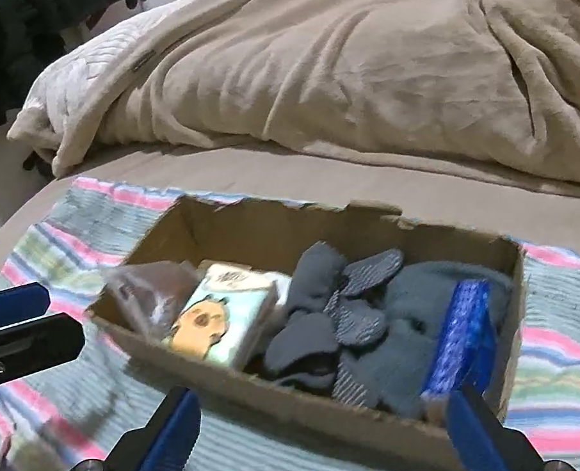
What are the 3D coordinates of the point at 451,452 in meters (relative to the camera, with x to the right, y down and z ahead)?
(0.070, 0.094, 0.142)

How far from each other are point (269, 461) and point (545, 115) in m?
0.40

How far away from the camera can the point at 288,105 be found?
19.06 inches

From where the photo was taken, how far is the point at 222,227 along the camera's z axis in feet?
1.02

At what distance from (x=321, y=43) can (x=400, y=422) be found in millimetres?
447

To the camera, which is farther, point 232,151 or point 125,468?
point 232,151

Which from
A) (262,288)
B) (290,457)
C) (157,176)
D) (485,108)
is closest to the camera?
(290,457)

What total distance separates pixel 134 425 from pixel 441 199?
0.36 metres

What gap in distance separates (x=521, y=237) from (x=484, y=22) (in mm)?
265

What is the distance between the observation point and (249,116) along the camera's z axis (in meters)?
0.53

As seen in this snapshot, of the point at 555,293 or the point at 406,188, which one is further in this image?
the point at 406,188

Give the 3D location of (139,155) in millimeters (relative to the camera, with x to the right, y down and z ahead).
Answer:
(-266, -145, 651)

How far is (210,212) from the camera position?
30.9 centimetres

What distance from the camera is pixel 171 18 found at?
0.59m

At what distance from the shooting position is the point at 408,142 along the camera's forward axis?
1.449 feet

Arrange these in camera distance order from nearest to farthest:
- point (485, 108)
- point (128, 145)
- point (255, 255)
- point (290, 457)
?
point (290, 457)
point (255, 255)
point (485, 108)
point (128, 145)

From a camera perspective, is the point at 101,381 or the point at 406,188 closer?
the point at 101,381

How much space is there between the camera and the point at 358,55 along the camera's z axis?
1.417 feet

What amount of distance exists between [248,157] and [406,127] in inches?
8.79

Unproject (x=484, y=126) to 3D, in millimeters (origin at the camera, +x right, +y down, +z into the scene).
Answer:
(205, -123, 376)

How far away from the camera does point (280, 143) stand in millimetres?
532

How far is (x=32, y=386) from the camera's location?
0.31 m

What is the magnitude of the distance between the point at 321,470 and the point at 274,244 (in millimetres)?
165
